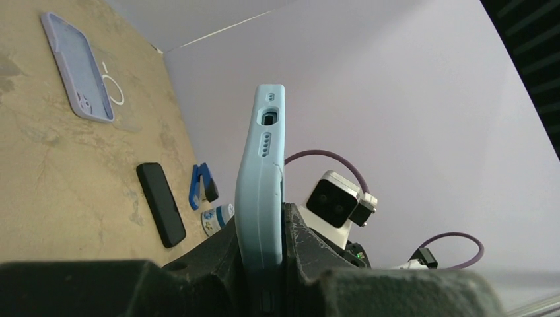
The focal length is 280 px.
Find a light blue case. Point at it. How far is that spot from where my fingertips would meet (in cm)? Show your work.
Where the fingertips would meet: at (269, 209), depth ≈ 14.8 cm
Light blue case: at (259, 187), depth ≈ 7.8 cm
Forward = object depth - fingertip depth = 7.8 - 14.8 = -7.0 cm
Right of the fingertips ≈ 0.1 cm
Down from the fingertips ≈ -1.8 cm
Distance = √(forward² + right² + down²) = √((-7.0)² + 0.1² + (-1.8)²) = 7.2 cm
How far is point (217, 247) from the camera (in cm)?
8.6
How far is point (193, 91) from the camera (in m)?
0.836
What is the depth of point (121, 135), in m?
0.462
